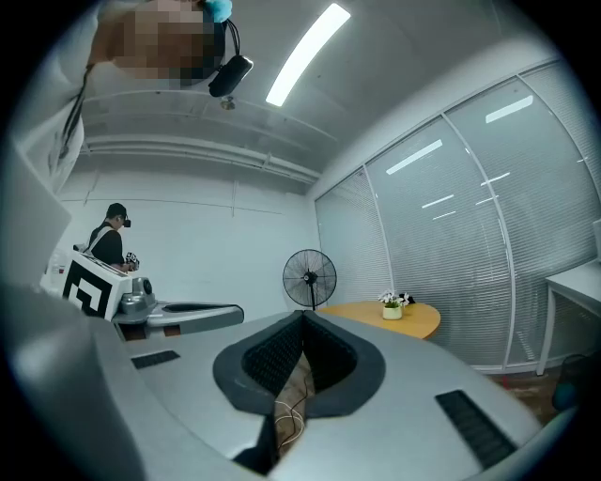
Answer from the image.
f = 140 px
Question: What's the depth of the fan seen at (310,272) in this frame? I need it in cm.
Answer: 194.0 centimetres

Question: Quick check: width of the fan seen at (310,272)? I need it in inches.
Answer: 30.6 inches

